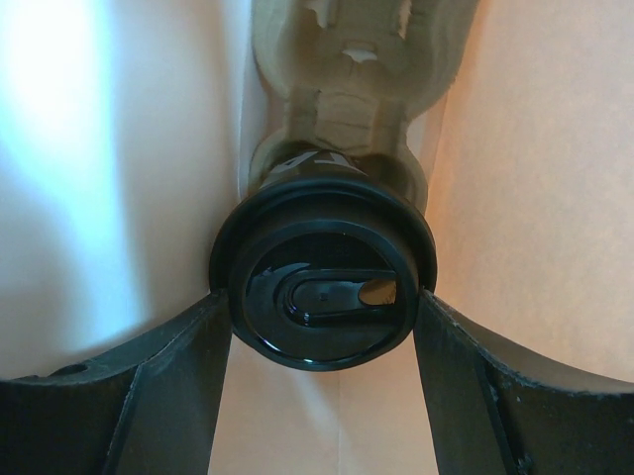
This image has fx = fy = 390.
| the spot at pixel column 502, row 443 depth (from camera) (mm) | 67 |
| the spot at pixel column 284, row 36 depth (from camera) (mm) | 139 |
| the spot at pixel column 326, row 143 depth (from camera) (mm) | 158 |
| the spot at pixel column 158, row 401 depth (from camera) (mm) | 75 |
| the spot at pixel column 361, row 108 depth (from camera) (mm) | 151 |
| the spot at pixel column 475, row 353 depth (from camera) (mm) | 80 |
